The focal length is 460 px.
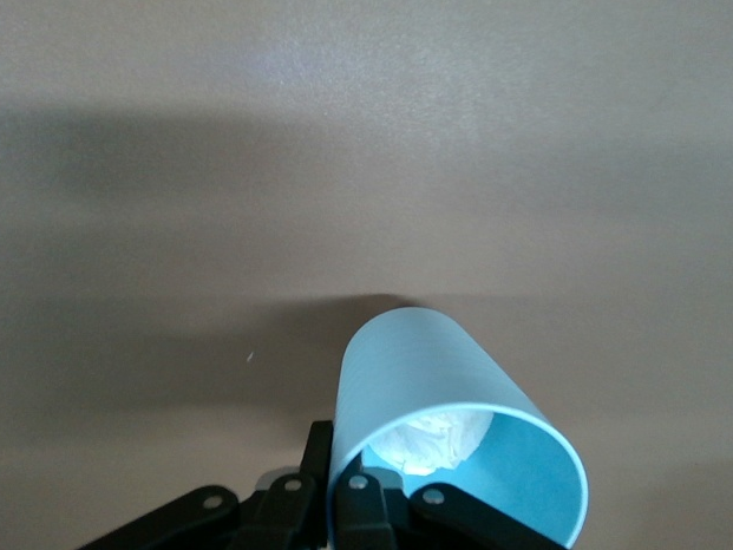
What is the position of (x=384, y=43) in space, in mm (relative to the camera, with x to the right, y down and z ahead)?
(7, -86, 170)

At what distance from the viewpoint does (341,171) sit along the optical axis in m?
0.18

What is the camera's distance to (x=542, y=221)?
0.20 metres

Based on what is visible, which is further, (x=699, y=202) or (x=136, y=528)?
(x=699, y=202)

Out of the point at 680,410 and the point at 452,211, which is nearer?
the point at 452,211

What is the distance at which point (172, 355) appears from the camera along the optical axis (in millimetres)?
196

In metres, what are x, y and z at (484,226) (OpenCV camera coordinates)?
(0.051, -0.021, 0.199)

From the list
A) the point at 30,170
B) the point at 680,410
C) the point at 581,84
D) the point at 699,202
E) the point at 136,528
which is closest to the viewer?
the point at 136,528

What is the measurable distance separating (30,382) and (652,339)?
0.964 ft

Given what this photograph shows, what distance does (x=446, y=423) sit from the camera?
17.3cm

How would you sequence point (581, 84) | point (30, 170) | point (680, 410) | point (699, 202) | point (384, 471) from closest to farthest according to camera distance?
point (384, 471)
point (30, 170)
point (581, 84)
point (699, 202)
point (680, 410)

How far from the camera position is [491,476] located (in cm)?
16.0

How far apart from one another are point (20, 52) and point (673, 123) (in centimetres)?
25.4

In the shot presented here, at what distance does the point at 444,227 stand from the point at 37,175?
0.517ft

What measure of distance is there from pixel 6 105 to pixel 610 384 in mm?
292

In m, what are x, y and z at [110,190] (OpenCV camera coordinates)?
(-0.097, -0.032, 0.171)

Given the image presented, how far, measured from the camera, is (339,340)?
0.675 feet

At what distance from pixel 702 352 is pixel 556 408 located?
0.281 ft

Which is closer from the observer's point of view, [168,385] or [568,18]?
[568,18]

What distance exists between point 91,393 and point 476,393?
0.17 m

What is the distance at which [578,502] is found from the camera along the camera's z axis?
126 millimetres

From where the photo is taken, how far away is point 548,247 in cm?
20.8

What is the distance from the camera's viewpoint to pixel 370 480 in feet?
0.39
